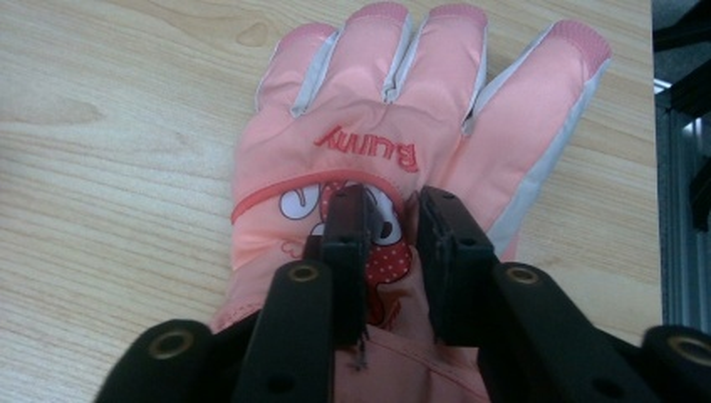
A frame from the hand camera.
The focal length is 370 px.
Please tell me the depth of pixel 507,319 as seen from the camera. 6.3 centimetres
How much extra depth does pixel 636,183 have over pixel 465,234? 7.7 centimetres
From where this photo was taken, how far away is pixel 554,214? 14.4 centimetres
